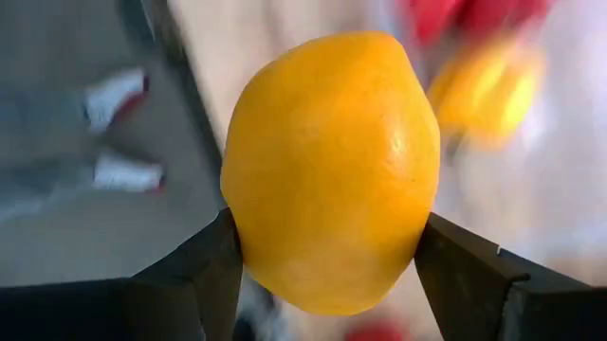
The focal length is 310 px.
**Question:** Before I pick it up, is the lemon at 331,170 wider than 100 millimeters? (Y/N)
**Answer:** N

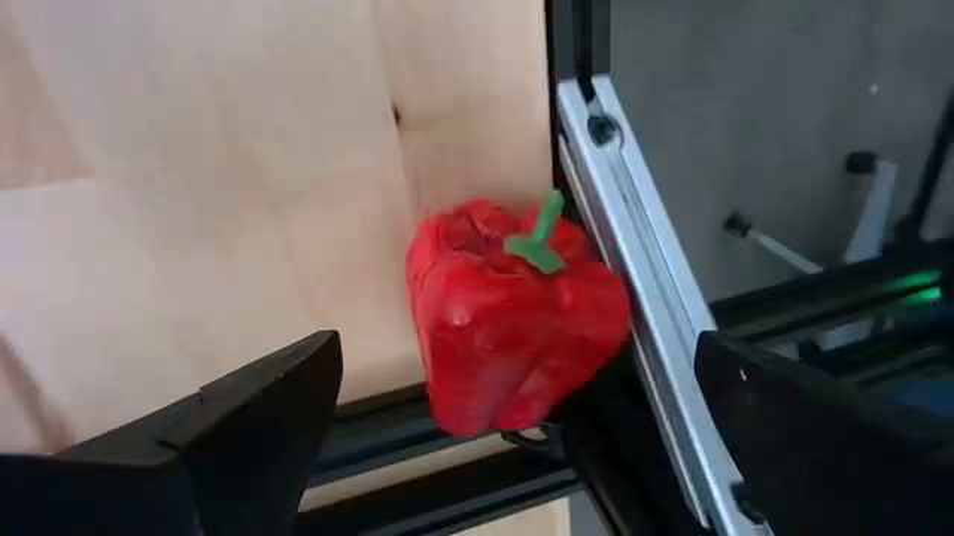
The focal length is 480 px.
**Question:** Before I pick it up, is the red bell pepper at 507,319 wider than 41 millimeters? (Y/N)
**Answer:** Y

